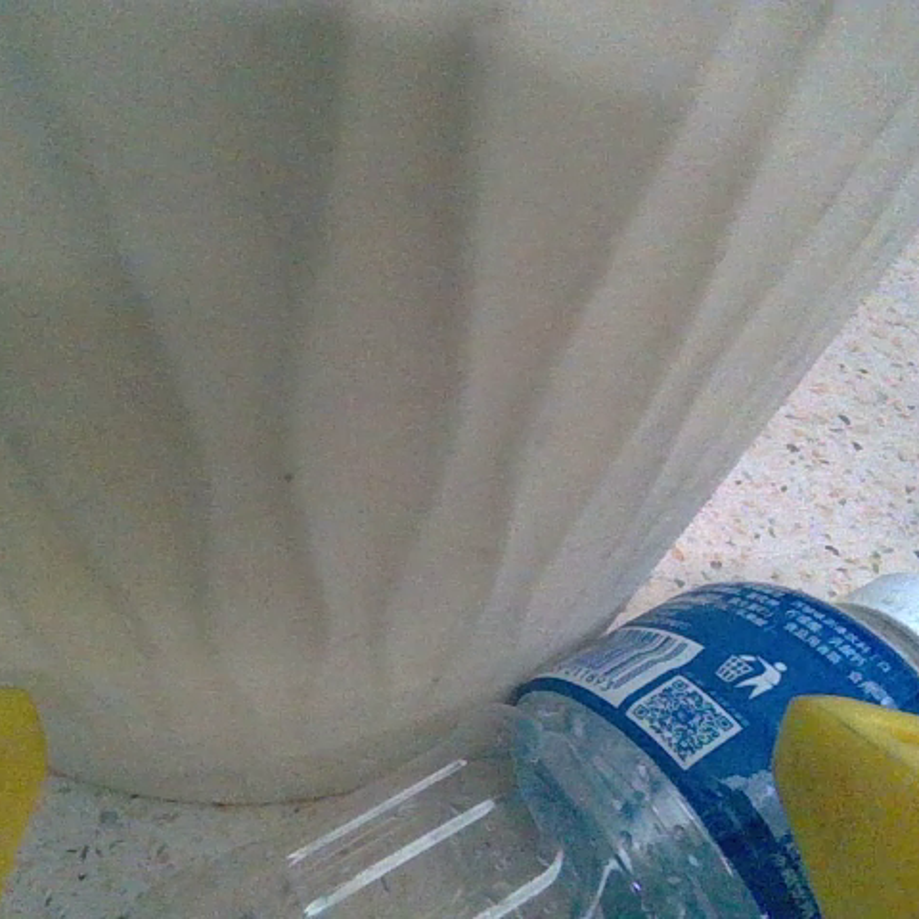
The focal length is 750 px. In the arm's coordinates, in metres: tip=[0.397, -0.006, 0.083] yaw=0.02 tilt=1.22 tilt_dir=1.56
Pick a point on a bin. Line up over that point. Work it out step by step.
Bin: pixel (263, 383)
Spot straight below the gripper: (375, 878)
Offset right in the picture ≈ -0.015 m
Offset up in the picture ≈ 0.001 m
Picture right, in the arm's axes = (cos(yaw), sin(yaw)) = (cos(0.02), sin(0.02)) = (1.000, 0.020)
Picture up, in the arm's axes = (-sin(yaw), cos(yaw)) = (-0.020, 1.000)
Move = offset right * picture right + offset up * picture up = -0.015 * (1.000, 0.020) + 0.001 * (-0.020, 1.000) = (-0.015, 0.001) m
Target = tip + move = (0.397, -0.006) + (-0.015, 0.001) = (0.382, -0.005) m
Distance to move = sqrt((-0.015)^2 + 0.001^2) = 0.015 m
Lined up to begin with (within 0.02 m)? 0.015 < 0.02, so yes
